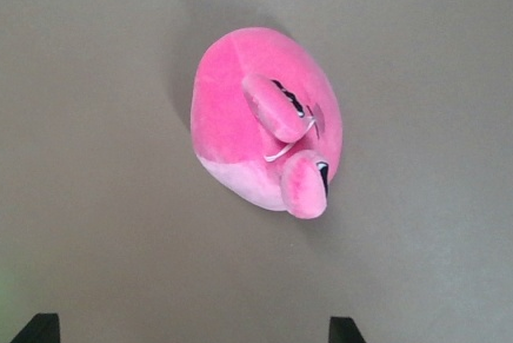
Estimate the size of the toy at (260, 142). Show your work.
Real size ≈ 15.9 cm
Edges: (245, 198), (289, 39)
Apparent size = √((289 − 245)² + (198 − 39)²) = 165 px
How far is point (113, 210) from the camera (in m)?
0.58
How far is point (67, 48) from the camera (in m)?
0.53
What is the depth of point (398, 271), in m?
0.55
